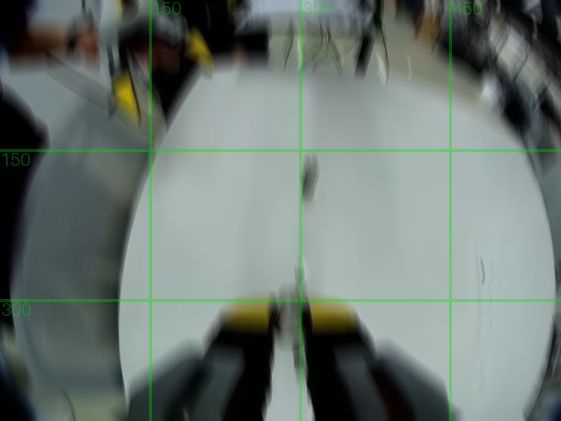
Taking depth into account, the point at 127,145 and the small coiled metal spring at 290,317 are 35.7 centimetres apart.
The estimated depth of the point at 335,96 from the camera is 36.2 centimetres.
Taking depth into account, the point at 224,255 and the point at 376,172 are 24.5 centimetres apart.
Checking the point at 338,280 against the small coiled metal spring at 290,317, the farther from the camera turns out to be the point at 338,280.
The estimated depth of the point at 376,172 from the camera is 29.4 centimetres.
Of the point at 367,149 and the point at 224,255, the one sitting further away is the point at 367,149.
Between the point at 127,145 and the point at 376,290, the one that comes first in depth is the point at 376,290.
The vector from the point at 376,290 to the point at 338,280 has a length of 5.4 centimetres.
